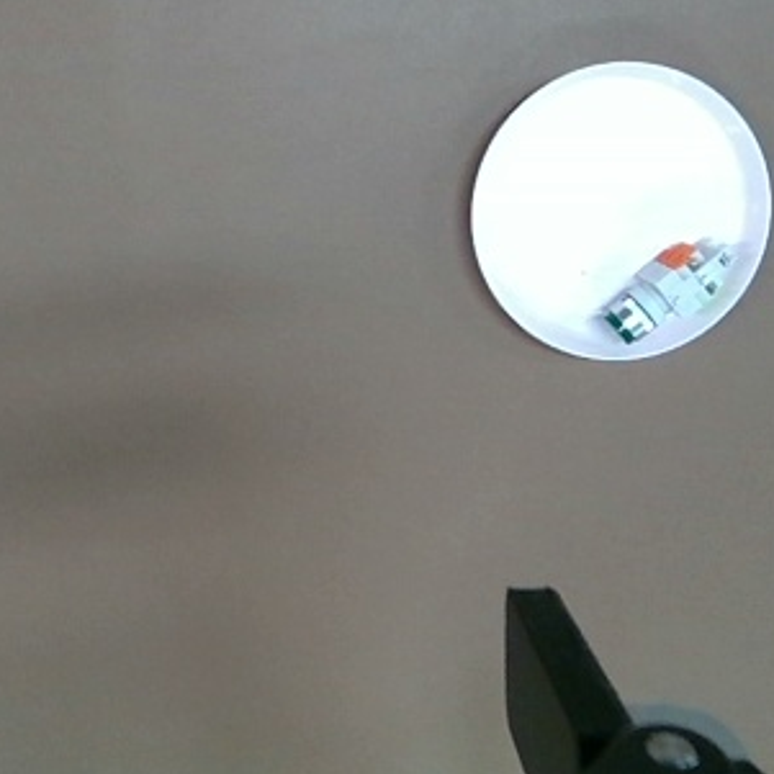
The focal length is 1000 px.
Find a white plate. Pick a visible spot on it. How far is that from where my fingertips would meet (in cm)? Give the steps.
Where the fingertips would meet: pixel (213, 610), depth ≈ 16.4 cm
White plate: pixel (623, 160), depth ≈ 61.8 cm
Ahead = object depth − fingertip depth = 61.8 − 16.4 = 45.4 cm
Right of the fingertips ≈ 22.5 cm
Down from the fingertips ≈ -11.4 cm
Distance = √(ahead² + right² + down²) = √(45.4² + 22.5² + (-11.4)²) = 51.9 cm
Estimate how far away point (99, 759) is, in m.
0.684
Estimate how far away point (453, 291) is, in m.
0.636
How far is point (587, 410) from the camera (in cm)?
64.5
